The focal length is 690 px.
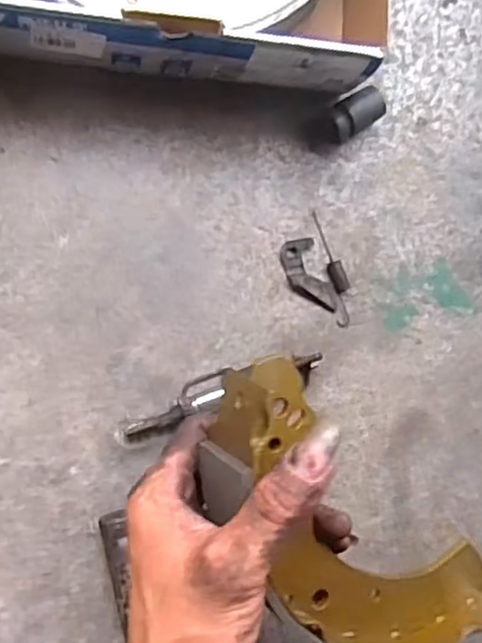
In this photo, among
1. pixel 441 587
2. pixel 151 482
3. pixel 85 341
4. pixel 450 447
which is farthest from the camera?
pixel 450 447

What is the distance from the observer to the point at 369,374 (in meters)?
0.457

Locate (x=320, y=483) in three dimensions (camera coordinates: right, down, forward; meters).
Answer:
(0.031, 0.064, 0.268)

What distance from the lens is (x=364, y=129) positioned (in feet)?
1.495

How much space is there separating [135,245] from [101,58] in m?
0.108

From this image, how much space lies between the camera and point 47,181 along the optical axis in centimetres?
42.1

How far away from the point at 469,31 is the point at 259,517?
383 mm

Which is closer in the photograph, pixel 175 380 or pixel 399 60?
pixel 175 380

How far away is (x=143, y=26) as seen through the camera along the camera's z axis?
0.375m

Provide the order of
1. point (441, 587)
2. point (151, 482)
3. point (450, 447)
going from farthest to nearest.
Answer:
1. point (450, 447)
2. point (441, 587)
3. point (151, 482)

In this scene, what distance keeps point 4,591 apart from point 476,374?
13.22 inches

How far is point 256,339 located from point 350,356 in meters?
0.064

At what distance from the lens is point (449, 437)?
1.536 feet

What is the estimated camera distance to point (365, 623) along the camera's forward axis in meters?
0.348

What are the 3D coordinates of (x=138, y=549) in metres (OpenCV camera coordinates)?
(-0.044, 0.097, 0.286)

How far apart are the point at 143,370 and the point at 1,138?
16.4 cm

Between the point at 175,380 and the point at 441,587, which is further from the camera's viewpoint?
the point at 175,380

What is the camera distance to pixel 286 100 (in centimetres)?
46.0

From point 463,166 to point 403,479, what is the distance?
21.6 centimetres

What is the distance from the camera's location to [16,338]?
1.355 feet

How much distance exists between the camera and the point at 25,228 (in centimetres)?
41.8

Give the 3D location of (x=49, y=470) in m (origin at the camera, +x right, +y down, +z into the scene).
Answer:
(-0.117, 0.091, 0.411)

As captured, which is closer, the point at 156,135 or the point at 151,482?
the point at 151,482
